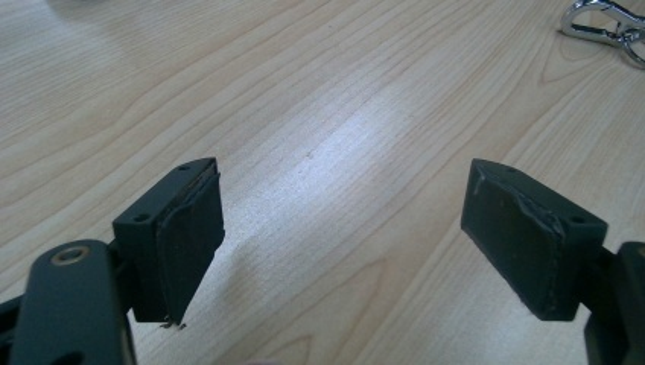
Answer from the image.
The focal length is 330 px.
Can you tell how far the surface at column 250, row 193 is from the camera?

13.7cm, roughly.

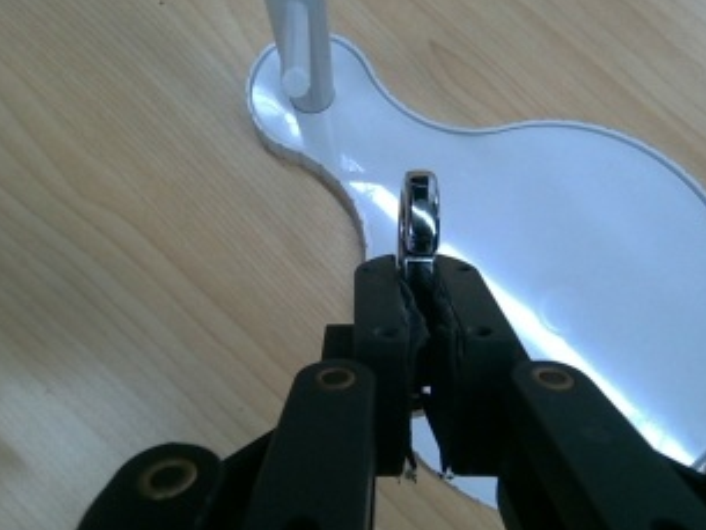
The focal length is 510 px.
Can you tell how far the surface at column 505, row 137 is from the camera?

22.4cm, roughly.

